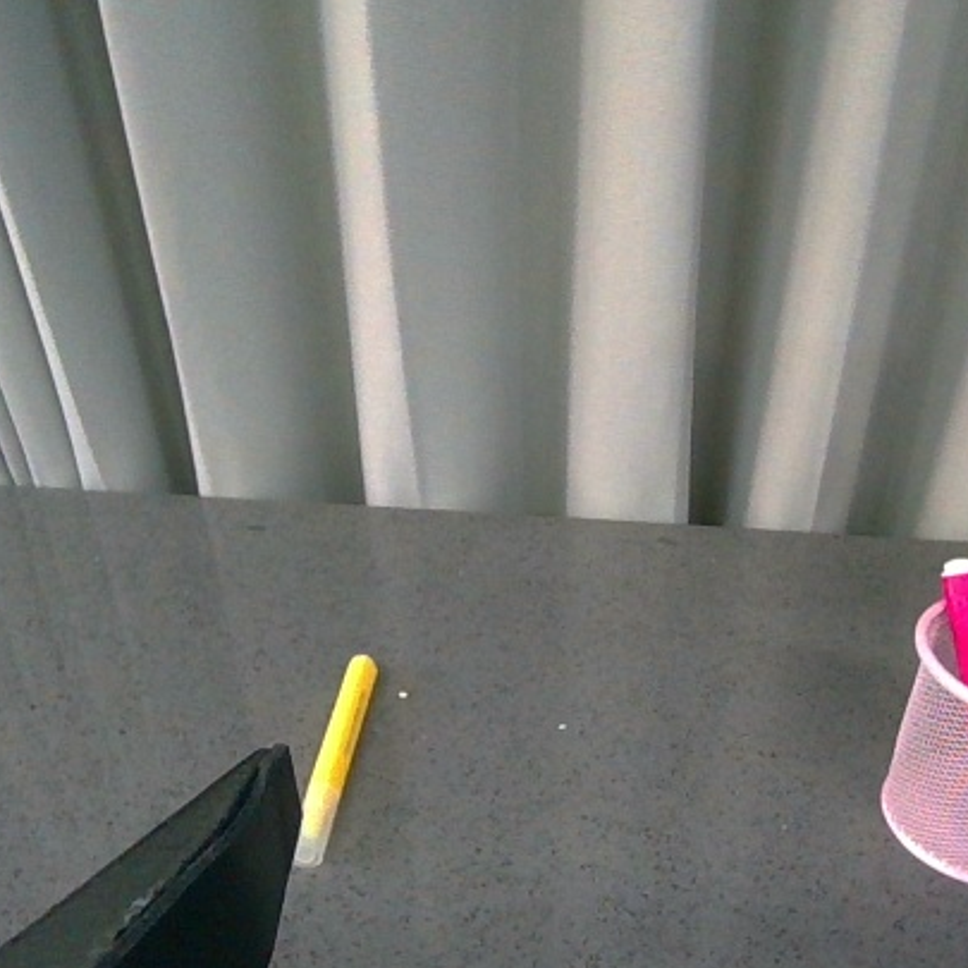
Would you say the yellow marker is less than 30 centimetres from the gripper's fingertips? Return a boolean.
false
